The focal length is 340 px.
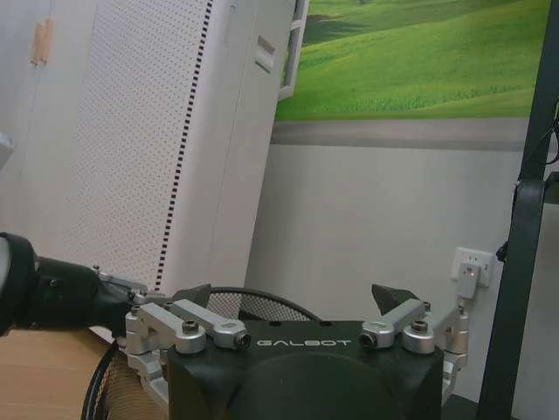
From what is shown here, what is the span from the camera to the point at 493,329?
1.880 ft

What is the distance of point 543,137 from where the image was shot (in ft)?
2.242

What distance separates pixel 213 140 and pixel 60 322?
24.07 inches

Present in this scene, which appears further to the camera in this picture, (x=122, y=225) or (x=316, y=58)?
(x=316, y=58)

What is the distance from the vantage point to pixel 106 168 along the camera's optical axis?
2.999 ft

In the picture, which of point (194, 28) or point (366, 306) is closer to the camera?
point (194, 28)

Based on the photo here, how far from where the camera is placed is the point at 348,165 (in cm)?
108.4

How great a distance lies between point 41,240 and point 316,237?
3.109 ft

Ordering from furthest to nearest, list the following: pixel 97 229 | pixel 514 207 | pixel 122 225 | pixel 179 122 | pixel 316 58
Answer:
1. pixel 316 58
2. pixel 97 229
3. pixel 122 225
4. pixel 179 122
5. pixel 514 207

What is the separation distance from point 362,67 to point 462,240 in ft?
2.009

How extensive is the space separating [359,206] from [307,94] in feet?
1.465

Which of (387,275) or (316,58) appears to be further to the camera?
(316,58)

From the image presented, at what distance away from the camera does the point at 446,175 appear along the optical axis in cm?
91.6

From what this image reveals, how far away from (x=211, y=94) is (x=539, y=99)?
69.1cm

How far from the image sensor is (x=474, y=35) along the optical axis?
91.1 centimetres

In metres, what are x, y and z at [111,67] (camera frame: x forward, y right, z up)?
(0.957, -0.461, 0.407)

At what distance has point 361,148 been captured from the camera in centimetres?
106.6

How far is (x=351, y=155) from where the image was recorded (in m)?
1.081

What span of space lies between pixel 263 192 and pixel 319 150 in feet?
0.862

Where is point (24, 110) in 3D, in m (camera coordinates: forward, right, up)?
(1.379, -1.016, 0.412)

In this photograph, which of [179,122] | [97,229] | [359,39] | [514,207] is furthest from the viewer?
[359,39]

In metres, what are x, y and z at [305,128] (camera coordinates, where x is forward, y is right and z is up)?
(1.193, 0.107, 0.292)

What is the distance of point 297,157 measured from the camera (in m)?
1.198
